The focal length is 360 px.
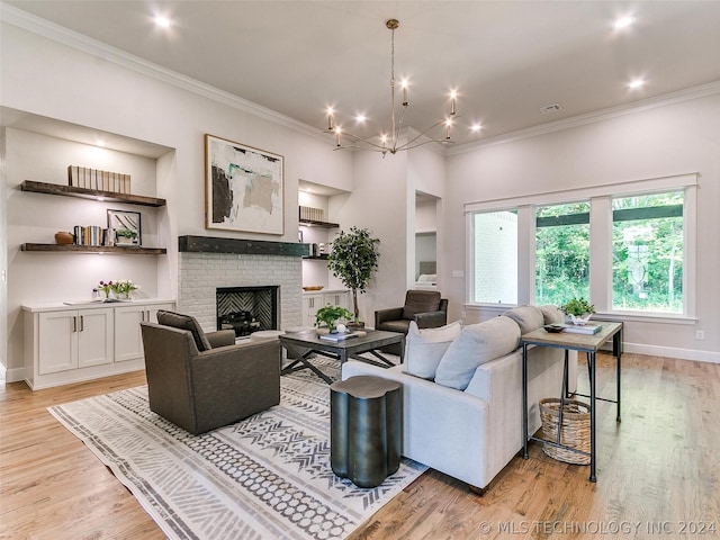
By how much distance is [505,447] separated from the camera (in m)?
2.13

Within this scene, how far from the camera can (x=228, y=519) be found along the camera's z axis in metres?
1.77

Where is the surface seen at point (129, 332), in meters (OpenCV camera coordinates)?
(-2.69, 0.73, 4.25)

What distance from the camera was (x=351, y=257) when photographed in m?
6.34

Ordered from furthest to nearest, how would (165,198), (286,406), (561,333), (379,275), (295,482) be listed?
1. (379,275)
2. (165,198)
3. (286,406)
4. (561,333)
5. (295,482)

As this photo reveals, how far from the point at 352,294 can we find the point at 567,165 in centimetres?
419

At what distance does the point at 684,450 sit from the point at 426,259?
18.4 feet

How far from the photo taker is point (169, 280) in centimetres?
475

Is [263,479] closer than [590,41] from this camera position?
Yes

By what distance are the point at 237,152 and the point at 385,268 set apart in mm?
3027

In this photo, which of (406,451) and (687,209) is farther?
(687,209)

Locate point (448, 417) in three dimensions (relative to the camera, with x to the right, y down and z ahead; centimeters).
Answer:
(49, 82, 202)

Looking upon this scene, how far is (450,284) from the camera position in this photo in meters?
7.01

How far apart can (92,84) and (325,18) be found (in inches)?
103

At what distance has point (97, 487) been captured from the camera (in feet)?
6.76

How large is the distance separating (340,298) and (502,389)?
488cm

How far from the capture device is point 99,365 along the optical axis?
159 inches

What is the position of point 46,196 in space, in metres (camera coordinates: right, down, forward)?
(-3.55, -0.84, 4.11)

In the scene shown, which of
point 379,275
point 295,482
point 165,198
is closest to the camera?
point 295,482

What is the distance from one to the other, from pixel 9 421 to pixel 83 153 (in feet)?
9.98

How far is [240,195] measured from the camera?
5180 millimetres

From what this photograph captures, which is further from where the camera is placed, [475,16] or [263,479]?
[475,16]

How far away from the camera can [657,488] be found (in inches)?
79.6
